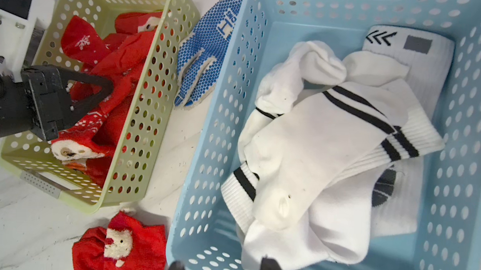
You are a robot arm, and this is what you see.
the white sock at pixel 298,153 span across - 2.7 inches
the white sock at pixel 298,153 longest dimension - 6.1 inches
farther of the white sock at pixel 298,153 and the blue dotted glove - the blue dotted glove
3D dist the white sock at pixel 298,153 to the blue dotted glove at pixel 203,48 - 8.1 inches
